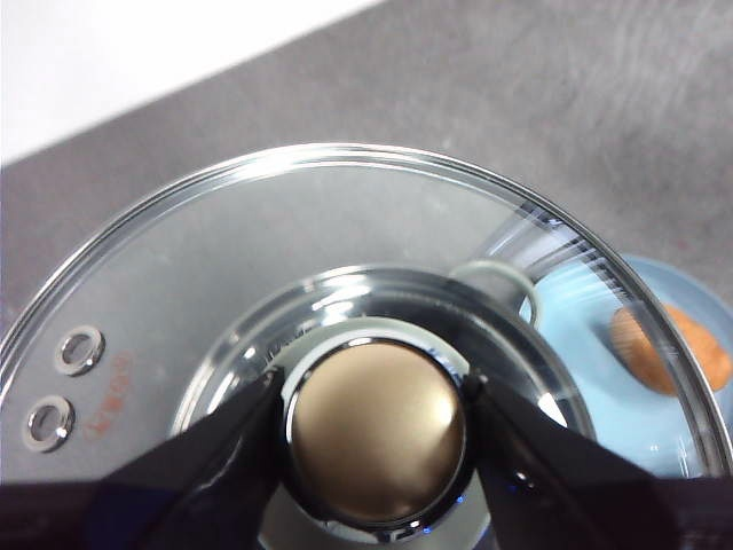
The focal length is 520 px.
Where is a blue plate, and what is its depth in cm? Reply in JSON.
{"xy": [639, 423], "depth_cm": 41.9}
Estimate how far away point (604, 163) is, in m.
0.585
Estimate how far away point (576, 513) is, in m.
0.074
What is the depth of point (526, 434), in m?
0.093
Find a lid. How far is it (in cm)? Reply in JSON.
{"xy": [168, 312], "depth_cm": 18.7}
